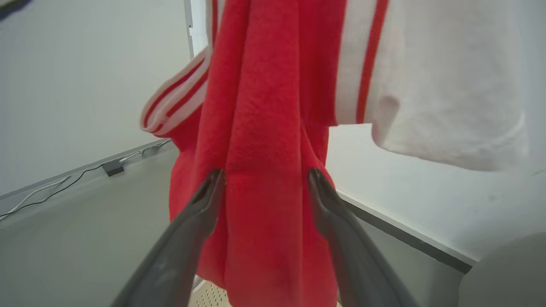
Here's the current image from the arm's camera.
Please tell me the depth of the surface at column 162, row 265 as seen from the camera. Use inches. 2.4
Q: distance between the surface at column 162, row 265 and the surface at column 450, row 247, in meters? 0.741
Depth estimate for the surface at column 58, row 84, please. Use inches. 22.2
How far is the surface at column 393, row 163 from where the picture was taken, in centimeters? 56.3
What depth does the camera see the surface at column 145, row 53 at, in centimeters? 68.1
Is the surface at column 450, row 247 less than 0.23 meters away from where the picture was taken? No
